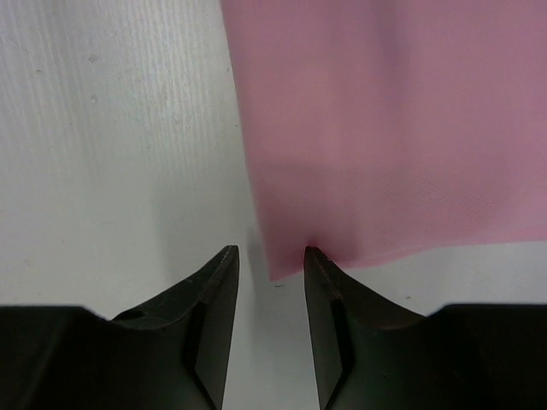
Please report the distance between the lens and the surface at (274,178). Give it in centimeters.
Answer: It's about 16.0 cm away.
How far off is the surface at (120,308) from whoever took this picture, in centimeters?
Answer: I'd estimate 18.2 cm.
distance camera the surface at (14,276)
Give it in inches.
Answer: Approximately 7.0 in.
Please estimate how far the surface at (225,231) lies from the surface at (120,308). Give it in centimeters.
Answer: Roughly 7.5 cm in a straight line.
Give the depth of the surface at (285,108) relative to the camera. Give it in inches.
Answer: Roughly 6.0 in from the viewpoint.
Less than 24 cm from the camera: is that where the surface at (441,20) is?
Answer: yep
